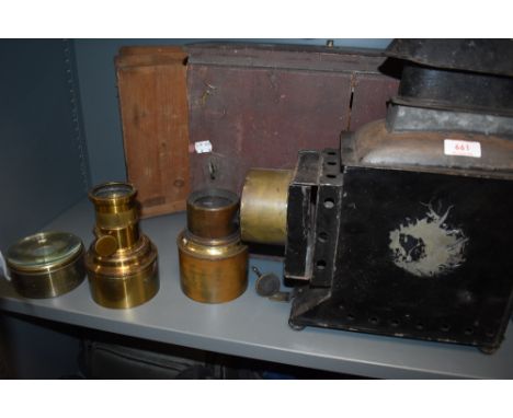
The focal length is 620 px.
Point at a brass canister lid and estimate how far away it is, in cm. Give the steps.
Position in the image: (46, 264)
Opposite edges: (9, 271), (82, 256)
Apparent span = √((82 − 9)² + (271 − 256)²) = 75 px
Physical span ≈ 11.3 cm
Depth = focal length × physical span / apparent span = 620 × 11.3 / 75 = 93.4 cm
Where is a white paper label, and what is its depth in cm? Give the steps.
Position in the image: (462, 148)
Opposite edges: (444, 146), (480, 150)
Apparent span = √((480 − 444)² + (150 − 146)²) = 36 px
Physical span ≈ 4.4 cm
Depth = focal length × physical span / apparent span = 620 × 4.4 / 36 = 75.8 cm
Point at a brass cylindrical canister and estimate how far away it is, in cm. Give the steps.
Position in the image: (120, 251)
Opposite edges: (112, 183), (127, 308)
Apparent span = √((127 − 112)² + (308 − 183)²) = 126 px
Physical span ≈ 18.3 cm
Depth = focal length × physical span / apparent span = 620 × 18.3 / 126 = 90.0 cm
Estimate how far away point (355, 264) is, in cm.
80.8
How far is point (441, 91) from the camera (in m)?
0.754
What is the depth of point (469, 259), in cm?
78.3
